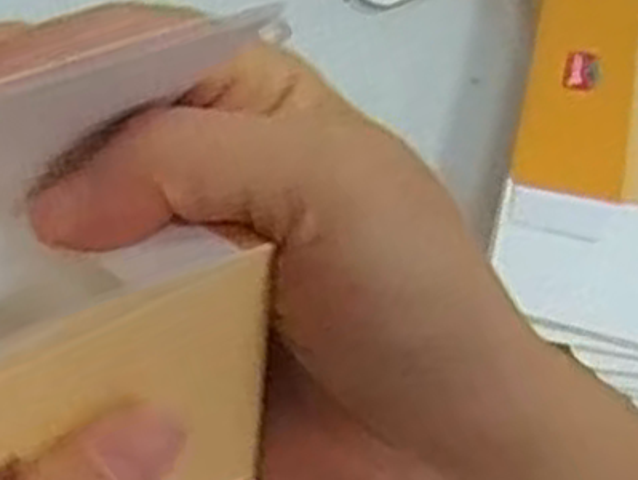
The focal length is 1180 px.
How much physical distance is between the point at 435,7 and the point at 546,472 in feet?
1.146

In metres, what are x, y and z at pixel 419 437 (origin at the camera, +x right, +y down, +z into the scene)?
(0.017, 0.034, 0.201)

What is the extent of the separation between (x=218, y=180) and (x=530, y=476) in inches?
3.04

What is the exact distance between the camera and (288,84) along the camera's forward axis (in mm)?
206

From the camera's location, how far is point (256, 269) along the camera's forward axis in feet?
0.621

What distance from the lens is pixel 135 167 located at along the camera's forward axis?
0.614 feet

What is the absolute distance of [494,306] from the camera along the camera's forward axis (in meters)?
0.196

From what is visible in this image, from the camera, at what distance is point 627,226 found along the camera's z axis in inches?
15.80

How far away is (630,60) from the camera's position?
454 mm

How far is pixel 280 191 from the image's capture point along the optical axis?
0.184m

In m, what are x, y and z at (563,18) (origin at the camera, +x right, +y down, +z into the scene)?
(0.096, -0.086, 0.465)

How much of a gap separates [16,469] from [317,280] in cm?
5.4

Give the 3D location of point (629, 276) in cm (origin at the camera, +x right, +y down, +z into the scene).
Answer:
(10.3, 1.2, 39.5)

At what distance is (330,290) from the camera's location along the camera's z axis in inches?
7.37

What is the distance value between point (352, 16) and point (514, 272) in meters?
0.174

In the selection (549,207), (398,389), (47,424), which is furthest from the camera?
(549,207)

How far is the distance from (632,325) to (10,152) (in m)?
0.253

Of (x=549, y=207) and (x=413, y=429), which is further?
(x=549, y=207)

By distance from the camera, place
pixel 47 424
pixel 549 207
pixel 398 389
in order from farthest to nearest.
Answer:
pixel 549 207, pixel 398 389, pixel 47 424

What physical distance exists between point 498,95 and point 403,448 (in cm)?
31.4

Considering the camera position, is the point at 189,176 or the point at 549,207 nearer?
the point at 189,176

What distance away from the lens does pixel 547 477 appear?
20.8 cm

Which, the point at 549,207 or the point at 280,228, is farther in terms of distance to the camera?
the point at 549,207
